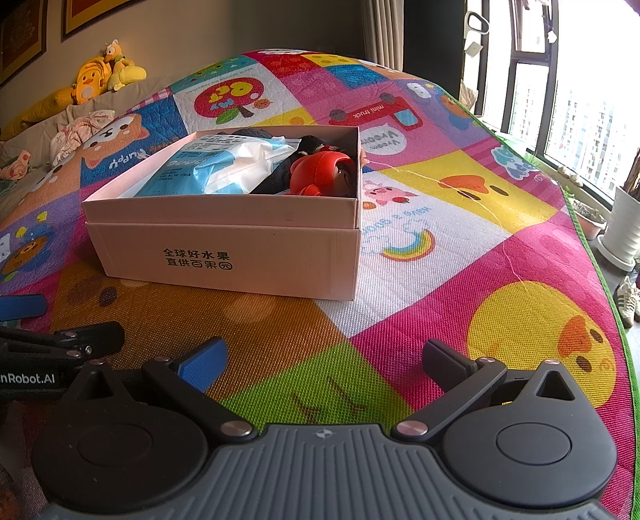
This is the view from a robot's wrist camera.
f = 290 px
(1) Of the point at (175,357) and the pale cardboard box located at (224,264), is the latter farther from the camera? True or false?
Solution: True.
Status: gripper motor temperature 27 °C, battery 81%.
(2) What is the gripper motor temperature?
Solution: 27 °C
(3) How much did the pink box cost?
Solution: Can't tell from a photo
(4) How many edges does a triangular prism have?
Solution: Nine
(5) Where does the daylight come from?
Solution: The window on the right
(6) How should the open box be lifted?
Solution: Keep it level, supporting both sides
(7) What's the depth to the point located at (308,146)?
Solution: About 231 mm.
